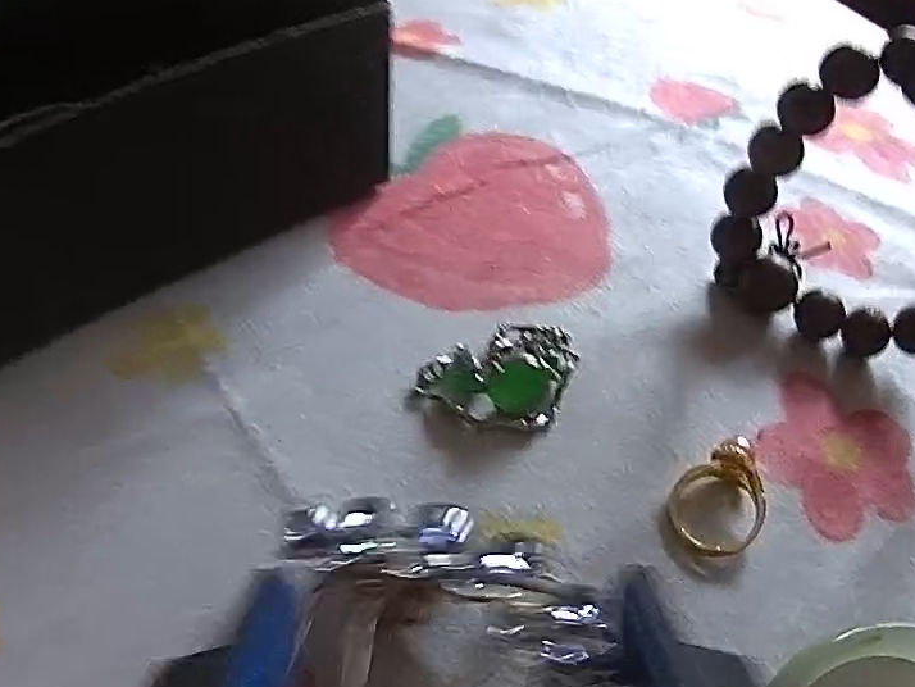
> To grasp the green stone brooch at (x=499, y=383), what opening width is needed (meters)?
roughly 0.032 meters
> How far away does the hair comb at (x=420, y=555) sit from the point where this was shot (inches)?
Roughly 5.3 inches from the viewpoint.
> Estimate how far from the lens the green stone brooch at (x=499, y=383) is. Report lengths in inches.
Somewhere near 6.6 inches.
